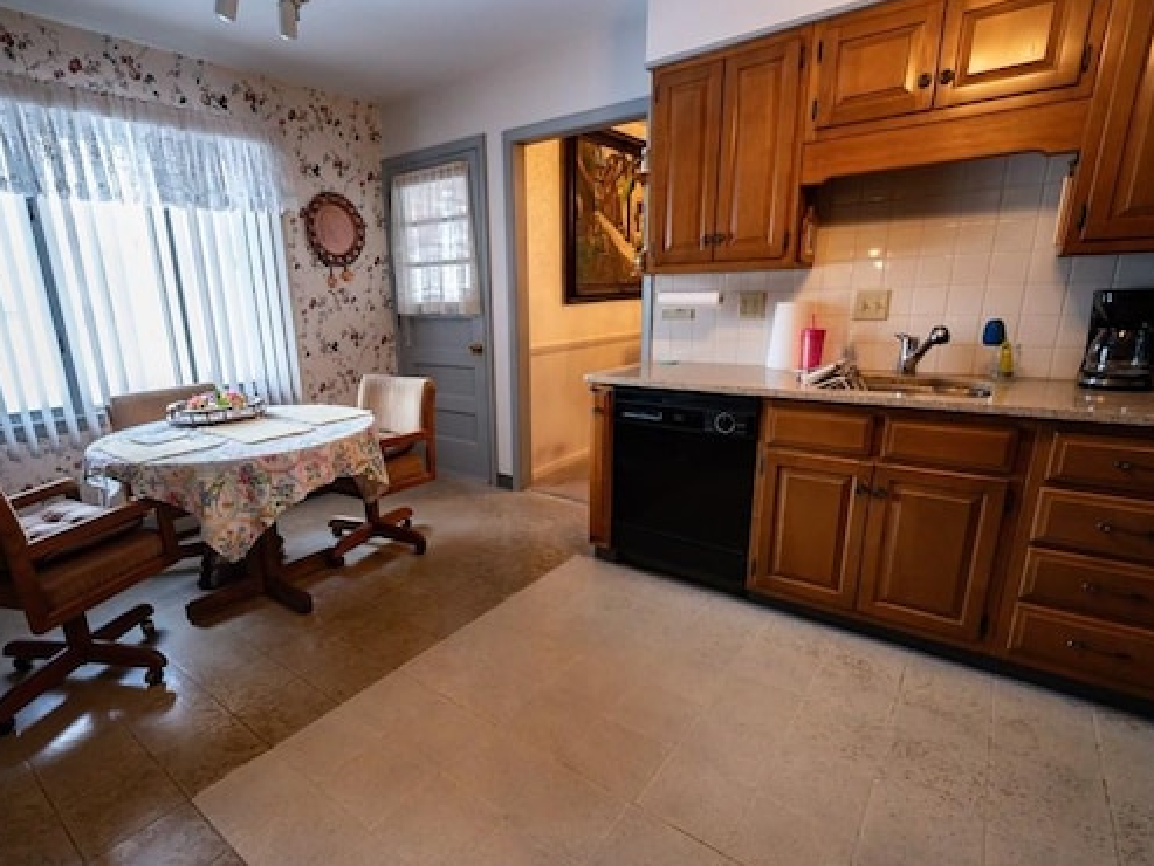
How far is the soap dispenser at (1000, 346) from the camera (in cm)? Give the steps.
Opposite edges: (989, 318), (1007, 378)
True span ≈ 22.9 cm
Span in the image = √((1007 − 989)² + (378 − 318)²) = 63 px
Focal length ≈ 590 px
Depth = focal length × true span / span in the image = 590 × 22.9 / 63 = 214.5 cm
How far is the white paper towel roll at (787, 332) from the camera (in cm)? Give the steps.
Opposite edges: (793, 300), (781, 371)
True span ≈ 30.5 cm
Span in the image = √((793 − 781)² + (371 − 300)²) = 72 px
Depth = focal length × true span / span in the image = 590 × 30.5 / 72 = 249.9 cm
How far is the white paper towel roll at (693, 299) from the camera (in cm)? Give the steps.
Opposite edges: (656, 299), (722, 299)
True span ≈ 31.1 cm
Span in the image = 722 − 656 = 66 px
Depth = focal length × true span / span in the image = 590 × 31.1 / 66 = 278.0 cm
